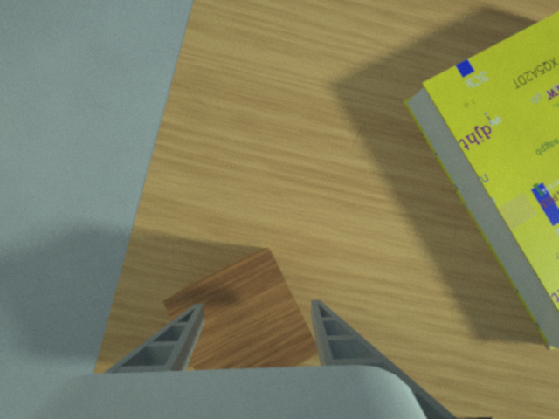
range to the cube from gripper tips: 16 mm.
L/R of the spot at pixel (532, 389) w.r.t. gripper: Right.
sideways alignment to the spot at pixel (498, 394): 144 mm to the right.
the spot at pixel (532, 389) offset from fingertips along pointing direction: 59 mm.
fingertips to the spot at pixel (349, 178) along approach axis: 88 mm.
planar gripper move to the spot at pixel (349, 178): 55 mm to the right, then 47 mm up.
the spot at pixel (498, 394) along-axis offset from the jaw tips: 56 mm.
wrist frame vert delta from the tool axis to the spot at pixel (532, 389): 83 mm down.
